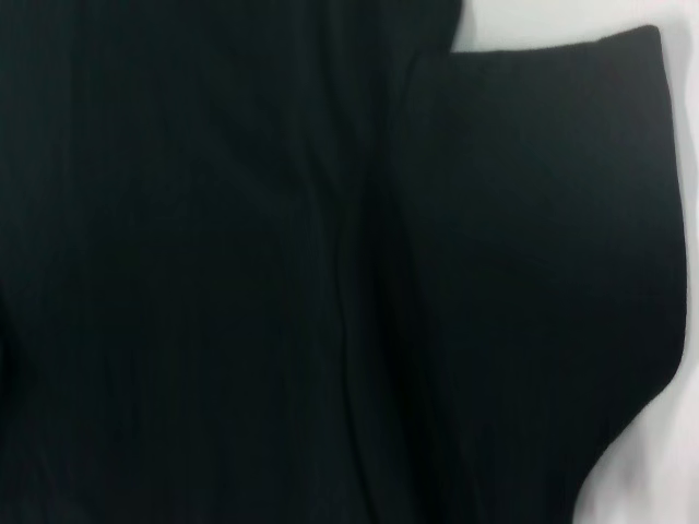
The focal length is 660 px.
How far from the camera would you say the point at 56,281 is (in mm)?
374

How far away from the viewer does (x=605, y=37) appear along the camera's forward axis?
23.5 cm

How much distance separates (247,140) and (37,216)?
0.159 meters

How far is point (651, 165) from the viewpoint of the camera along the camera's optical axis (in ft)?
0.737

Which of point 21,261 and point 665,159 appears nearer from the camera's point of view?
point 665,159

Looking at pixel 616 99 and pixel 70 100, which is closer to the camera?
pixel 616 99

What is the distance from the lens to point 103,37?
372 mm

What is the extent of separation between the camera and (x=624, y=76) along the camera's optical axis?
0.231 meters

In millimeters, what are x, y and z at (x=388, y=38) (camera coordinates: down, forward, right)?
(-94, 275, 14)

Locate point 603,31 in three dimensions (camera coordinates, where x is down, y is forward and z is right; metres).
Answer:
(-0.082, 0.235, 0.087)

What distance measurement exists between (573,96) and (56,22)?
0.314 metres

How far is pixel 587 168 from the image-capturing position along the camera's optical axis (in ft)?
0.772

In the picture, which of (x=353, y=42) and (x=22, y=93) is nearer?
(x=353, y=42)

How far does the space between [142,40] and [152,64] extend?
0.017m

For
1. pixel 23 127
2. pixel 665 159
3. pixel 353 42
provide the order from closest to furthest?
pixel 665 159 < pixel 353 42 < pixel 23 127

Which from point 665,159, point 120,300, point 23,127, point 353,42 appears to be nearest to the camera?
point 665,159

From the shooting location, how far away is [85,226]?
0.365 m

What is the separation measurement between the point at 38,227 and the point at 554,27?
30.0cm

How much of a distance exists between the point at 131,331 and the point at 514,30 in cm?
23.0

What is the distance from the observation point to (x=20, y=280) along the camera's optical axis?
39.0cm

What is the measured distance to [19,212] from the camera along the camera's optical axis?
398 millimetres

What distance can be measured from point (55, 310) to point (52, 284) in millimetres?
15

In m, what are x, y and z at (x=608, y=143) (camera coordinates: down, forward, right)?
(-0.042, 0.232, 0.088)
